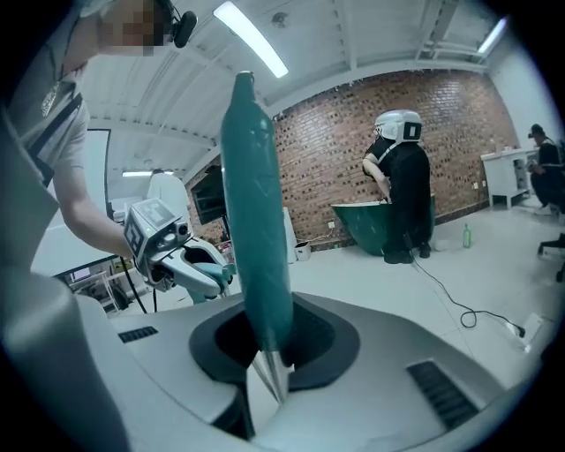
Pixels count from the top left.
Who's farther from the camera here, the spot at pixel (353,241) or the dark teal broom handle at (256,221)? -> The spot at pixel (353,241)
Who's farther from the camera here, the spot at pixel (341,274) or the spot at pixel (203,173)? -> The spot at pixel (203,173)
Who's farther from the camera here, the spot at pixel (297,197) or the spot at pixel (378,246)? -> The spot at pixel (297,197)
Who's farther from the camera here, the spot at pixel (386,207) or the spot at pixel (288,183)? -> The spot at pixel (288,183)
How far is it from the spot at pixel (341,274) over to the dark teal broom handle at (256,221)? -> 1.41 metres
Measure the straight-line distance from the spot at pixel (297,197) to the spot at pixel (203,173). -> 2.43 metres
